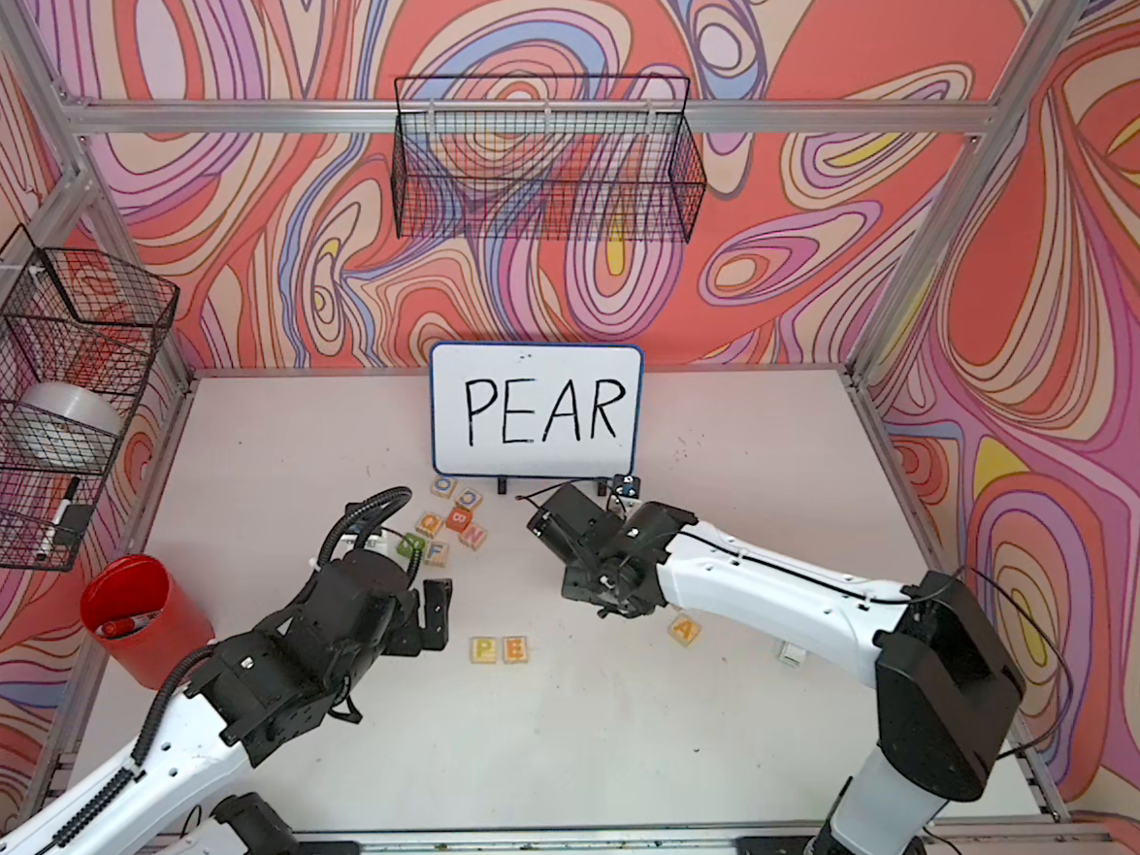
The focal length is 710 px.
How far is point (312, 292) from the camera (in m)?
1.142
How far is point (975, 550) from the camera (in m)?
0.975
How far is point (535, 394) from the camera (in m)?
1.006
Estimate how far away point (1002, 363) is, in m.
0.921
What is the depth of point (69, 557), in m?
0.684
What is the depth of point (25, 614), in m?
0.848
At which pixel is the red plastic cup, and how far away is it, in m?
(126, 599), 0.818 m
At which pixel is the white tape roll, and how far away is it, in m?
(58, 423), 0.707 m
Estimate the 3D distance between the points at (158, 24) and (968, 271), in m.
1.115
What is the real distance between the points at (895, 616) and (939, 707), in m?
0.059
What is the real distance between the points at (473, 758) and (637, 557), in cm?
39.8
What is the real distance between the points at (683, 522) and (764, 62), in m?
0.640
